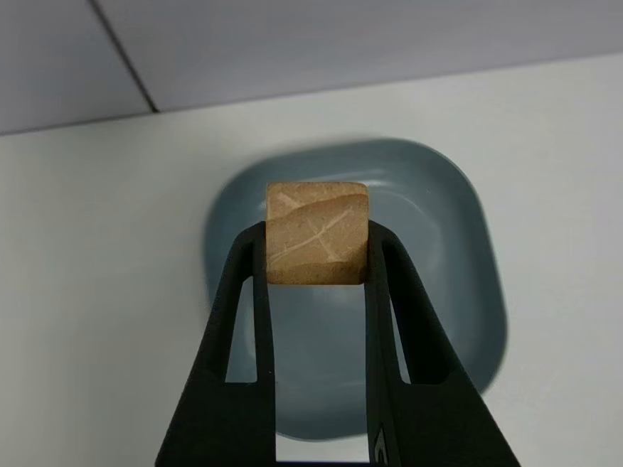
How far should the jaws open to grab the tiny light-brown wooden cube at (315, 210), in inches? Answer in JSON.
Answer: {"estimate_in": 1.0}
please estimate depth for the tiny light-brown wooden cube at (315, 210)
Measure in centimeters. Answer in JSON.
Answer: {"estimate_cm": 11.1}
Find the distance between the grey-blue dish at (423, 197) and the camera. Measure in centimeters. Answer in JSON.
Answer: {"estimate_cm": 24.0}
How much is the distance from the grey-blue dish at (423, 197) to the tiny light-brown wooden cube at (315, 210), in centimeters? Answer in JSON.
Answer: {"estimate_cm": 14.7}
